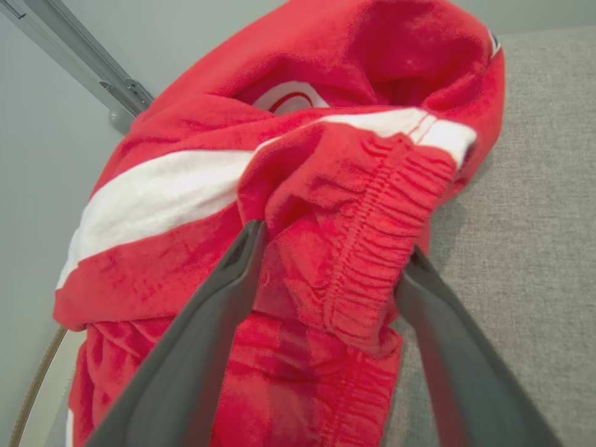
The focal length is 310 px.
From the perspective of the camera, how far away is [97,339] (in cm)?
14.9

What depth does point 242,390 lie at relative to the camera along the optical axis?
0.114m

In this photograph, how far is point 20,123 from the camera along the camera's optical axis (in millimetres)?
454

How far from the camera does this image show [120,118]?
585mm

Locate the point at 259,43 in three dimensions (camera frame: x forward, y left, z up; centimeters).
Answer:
(12.2, 1.6, 7.4)

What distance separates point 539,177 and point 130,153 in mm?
193

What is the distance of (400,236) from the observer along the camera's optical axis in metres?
0.086

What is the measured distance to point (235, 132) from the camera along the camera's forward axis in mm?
121

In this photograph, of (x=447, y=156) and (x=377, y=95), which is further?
(x=377, y=95)

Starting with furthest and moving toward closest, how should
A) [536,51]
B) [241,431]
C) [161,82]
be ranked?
[161,82]
[536,51]
[241,431]

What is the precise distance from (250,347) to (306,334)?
0.076 ft

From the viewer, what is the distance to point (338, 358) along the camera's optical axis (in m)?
0.113

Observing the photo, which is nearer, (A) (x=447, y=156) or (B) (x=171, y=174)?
(A) (x=447, y=156)

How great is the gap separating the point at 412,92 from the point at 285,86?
0.057 metres

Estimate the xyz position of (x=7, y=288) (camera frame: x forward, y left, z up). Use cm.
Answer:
(45.5, 42.9, -9.6)

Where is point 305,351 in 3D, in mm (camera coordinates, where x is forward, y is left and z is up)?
(116, -3, -48)

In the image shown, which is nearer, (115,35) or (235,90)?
(235,90)

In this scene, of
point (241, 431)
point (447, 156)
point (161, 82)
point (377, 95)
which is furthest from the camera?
point (161, 82)

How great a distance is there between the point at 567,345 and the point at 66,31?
0.758 meters

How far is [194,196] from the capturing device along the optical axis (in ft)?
0.385

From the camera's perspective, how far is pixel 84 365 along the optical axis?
151mm

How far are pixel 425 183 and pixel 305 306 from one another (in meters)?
0.055
